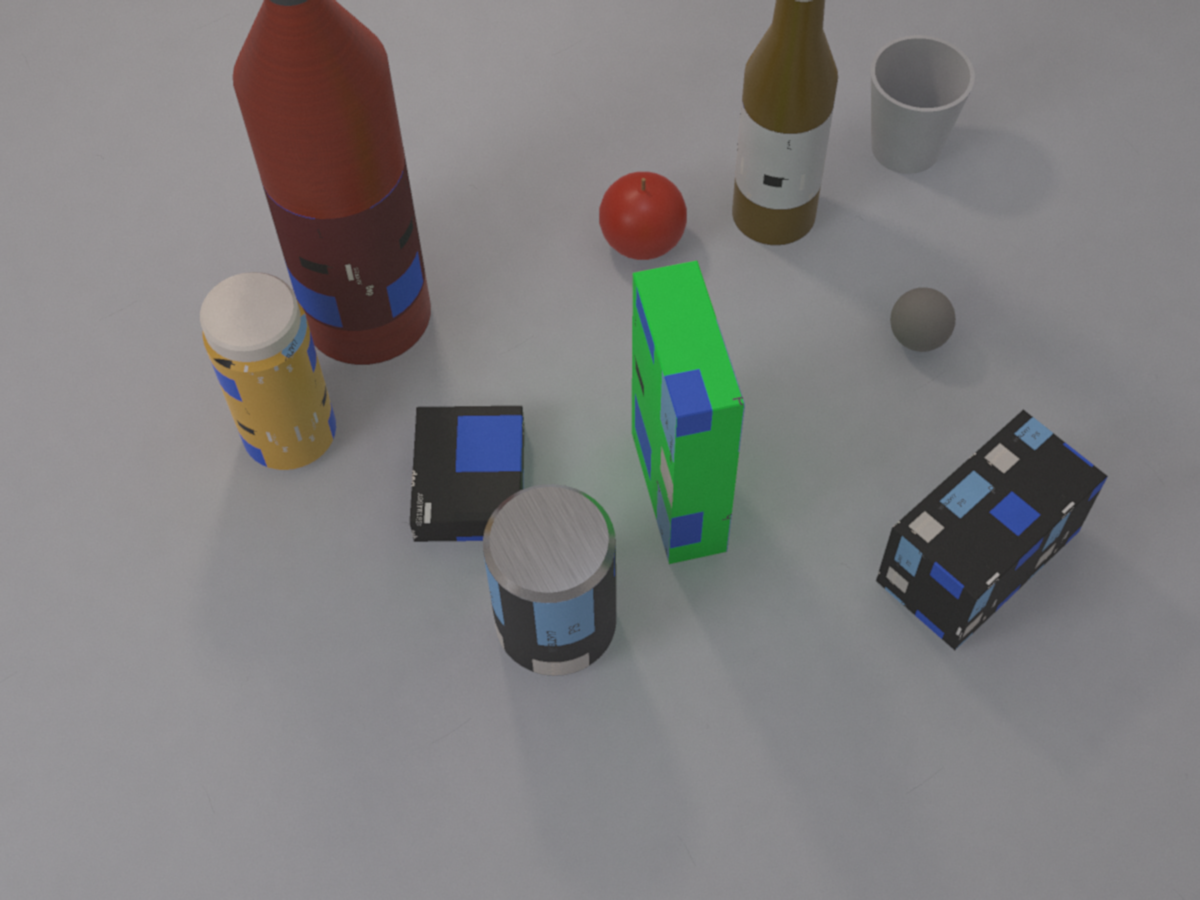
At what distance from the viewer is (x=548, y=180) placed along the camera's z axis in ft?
3.814

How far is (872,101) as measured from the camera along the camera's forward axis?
112.4cm

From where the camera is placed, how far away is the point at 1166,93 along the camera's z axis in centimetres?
119.8

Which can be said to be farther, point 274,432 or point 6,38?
point 6,38

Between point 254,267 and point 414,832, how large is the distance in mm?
427

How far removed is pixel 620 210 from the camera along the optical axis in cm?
108.3

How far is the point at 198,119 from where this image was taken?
119.7 cm

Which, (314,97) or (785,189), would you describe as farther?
(785,189)

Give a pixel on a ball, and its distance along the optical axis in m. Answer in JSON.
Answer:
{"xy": [923, 319], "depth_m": 1.048}

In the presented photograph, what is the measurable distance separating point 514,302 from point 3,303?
35.4 centimetres

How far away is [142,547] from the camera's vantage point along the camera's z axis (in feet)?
3.324

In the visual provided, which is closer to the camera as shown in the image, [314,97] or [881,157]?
[314,97]

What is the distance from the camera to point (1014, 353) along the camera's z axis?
3.544 ft

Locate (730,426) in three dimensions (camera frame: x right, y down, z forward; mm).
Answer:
(71, -13, 874)

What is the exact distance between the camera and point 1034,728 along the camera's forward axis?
0.944 m

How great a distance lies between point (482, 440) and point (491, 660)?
14.2cm

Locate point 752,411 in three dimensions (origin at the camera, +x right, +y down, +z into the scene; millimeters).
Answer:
(101, -25, 1059)

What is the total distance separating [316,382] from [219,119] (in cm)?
31.2
